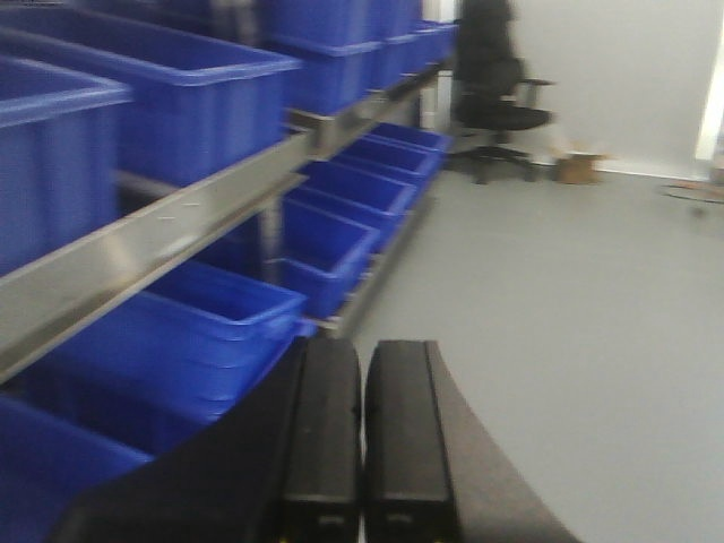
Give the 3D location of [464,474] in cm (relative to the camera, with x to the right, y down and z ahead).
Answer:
(1.6, 3.1, 7.7)

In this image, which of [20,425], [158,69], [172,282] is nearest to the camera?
[158,69]

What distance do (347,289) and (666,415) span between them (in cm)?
89.4

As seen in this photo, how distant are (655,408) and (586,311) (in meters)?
0.507

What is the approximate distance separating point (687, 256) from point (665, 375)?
971mm

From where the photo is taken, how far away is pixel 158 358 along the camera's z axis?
0.949 meters

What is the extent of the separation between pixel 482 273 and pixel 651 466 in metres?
1.031

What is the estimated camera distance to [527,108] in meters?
3.394

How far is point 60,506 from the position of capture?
33.91 inches

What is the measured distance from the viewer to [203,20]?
1.145 metres

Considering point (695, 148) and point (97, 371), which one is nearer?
point (97, 371)

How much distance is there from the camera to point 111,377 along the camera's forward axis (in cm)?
97.3

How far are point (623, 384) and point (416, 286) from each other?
781mm

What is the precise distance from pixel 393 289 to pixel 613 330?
0.759 m

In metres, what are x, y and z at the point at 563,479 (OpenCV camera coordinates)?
(0.485, 0.524, 1.271)

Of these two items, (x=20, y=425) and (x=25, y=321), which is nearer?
(x=25, y=321)

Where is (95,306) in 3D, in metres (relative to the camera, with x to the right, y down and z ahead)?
(-0.284, 0.066, 0.633)

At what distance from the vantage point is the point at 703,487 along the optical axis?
4.085 feet

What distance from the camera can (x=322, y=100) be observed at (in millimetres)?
1253

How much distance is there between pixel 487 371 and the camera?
1.640 m

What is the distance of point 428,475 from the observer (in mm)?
77

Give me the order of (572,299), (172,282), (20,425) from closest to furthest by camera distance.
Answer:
1. (20,425)
2. (172,282)
3. (572,299)

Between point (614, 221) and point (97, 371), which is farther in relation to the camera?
point (614, 221)
